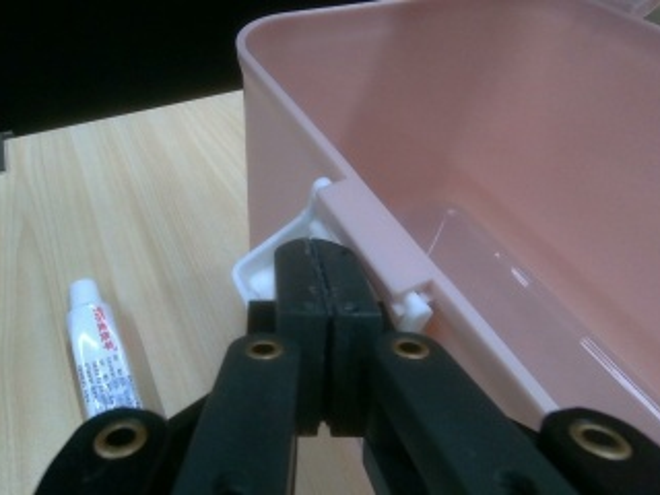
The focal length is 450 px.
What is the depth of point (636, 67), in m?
0.179
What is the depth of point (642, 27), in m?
0.175
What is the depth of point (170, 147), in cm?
31.7
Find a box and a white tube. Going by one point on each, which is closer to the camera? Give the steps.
Box: pixel (496, 120), depth ≈ 23.9 cm
White tube: pixel (104, 374), depth ≈ 18.7 cm
Compare the depths: 18.7 < 23.9
Closer to the camera: white tube
